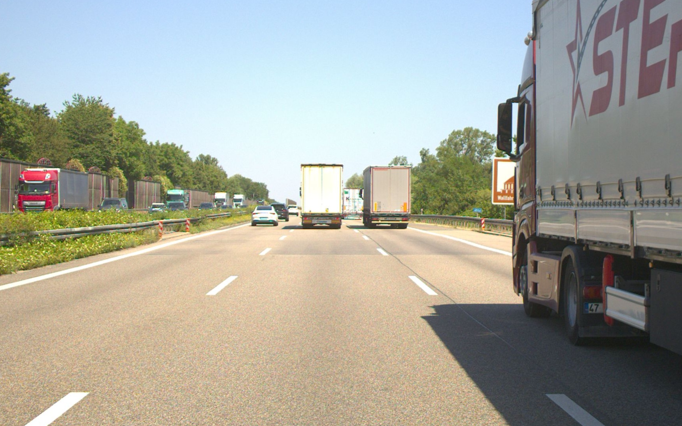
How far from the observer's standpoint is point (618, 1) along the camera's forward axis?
12345 millimetres

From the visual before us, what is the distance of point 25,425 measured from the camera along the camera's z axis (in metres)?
9.28

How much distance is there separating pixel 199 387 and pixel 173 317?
22.3 ft

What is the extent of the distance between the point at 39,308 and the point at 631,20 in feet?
35.4

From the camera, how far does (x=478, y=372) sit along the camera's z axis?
12239 mm

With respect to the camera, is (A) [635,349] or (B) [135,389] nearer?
(B) [135,389]

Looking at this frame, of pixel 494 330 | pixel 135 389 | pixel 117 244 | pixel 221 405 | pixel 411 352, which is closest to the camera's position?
pixel 221 405

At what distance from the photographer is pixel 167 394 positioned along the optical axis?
35.2ft

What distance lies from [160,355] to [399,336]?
320 cm

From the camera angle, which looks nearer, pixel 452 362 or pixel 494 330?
pixel 452 362

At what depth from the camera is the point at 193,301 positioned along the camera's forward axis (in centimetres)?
2054

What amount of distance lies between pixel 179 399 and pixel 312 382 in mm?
1388

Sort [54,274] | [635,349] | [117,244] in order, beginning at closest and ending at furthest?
[635,349] → [54,274] → [117,244]

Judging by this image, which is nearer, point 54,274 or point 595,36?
point 595,36

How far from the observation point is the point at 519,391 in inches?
433

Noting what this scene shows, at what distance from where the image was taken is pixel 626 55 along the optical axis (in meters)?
12.0

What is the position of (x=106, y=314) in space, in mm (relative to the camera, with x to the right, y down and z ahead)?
(-3218, 1379, 18572)

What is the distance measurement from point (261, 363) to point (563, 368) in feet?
9.29

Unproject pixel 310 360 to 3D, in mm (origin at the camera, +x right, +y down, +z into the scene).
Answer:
(-292, 1421, 13153)

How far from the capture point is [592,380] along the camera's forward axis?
11814mm

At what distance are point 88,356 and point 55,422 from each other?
4.07m

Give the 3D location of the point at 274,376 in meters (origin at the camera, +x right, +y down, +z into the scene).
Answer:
(-0.59, 1.43, 11.96)

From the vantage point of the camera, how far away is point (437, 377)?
39.3 ft
